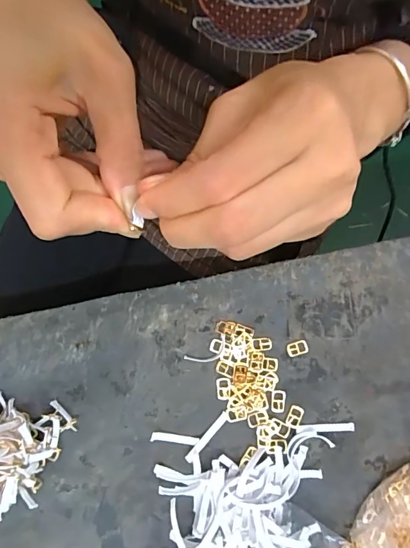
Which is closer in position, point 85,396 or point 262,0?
point 262,0

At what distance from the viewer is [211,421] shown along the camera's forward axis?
35.8 centimetres

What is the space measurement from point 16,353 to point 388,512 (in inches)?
13.17

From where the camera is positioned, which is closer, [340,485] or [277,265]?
[340,485]

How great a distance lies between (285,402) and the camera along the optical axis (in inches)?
14.32

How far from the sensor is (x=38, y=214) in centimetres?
15.5

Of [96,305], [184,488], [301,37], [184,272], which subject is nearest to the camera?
[301,37]

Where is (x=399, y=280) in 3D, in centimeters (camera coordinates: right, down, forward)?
(18.1, 0.6, 39.7)

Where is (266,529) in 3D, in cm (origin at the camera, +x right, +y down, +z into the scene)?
(4.7, 19.4, 31.3)

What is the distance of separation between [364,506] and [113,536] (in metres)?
0.205

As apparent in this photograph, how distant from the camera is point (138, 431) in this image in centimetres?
35.6

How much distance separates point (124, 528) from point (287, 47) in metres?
0.384

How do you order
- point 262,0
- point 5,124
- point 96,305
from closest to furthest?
1. point 5,124
2. point 262,0
3. point 96,305

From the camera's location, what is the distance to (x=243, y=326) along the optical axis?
14.96 inches

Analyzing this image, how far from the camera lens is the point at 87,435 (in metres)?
0.353

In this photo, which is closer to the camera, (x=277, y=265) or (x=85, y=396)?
(x=85, y=396)

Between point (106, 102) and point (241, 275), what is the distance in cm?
24.7

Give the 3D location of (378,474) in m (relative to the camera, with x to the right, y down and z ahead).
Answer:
(0.145, 0.167, 0.347)

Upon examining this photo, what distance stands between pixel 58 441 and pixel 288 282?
24.4cm

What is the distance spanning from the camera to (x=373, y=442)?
0.357 meters

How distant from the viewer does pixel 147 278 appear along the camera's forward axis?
0.483 metres

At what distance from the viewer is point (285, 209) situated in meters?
0.159

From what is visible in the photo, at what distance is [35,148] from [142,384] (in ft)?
0.841
